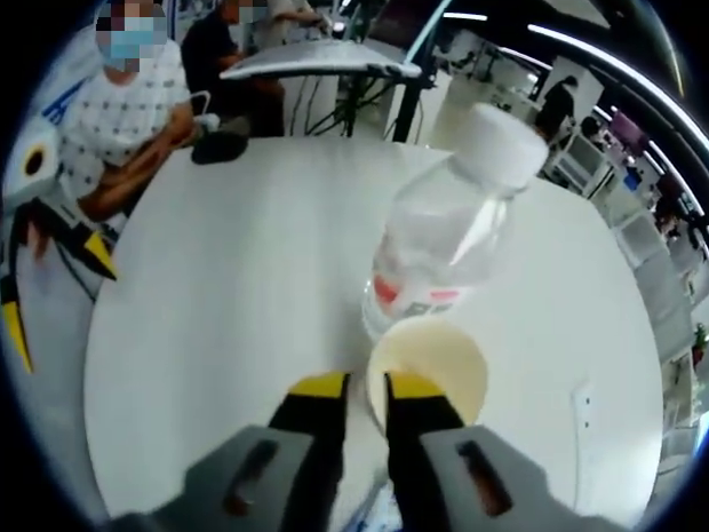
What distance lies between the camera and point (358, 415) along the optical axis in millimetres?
157

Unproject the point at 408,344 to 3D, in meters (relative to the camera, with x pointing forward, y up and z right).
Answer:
(0.122, -0.043, 0.029)

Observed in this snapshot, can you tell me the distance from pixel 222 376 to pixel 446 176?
0.202 meters

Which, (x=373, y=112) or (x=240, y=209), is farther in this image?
(x=373, y=112)

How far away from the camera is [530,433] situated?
0.147m

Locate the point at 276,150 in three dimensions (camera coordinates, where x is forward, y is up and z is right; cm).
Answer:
(32.8, 17.9, -12.3)

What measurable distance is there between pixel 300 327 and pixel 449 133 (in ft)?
8.862

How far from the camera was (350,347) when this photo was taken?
18.7 cm

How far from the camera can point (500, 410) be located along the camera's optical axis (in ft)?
0.534

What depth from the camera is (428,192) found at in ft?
0.309

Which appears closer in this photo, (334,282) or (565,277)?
(334,282)

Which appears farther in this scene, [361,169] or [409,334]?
[361,169]

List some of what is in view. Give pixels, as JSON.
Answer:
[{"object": "water bottle", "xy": [449, 230]}]

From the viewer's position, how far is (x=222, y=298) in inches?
7.60

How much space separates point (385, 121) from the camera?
64.95 inches

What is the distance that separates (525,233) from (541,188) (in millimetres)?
252

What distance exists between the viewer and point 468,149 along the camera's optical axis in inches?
2.72

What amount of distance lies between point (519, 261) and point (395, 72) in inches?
11.80
